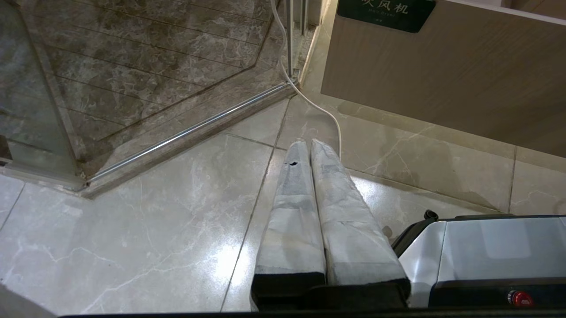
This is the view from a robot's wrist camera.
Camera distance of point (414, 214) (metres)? 0.677 m
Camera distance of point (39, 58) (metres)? 0.763 m
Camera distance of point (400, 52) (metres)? 0.370 m
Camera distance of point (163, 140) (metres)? 0.694 m
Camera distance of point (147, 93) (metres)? 0.739 m
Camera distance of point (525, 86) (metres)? 0.365 m
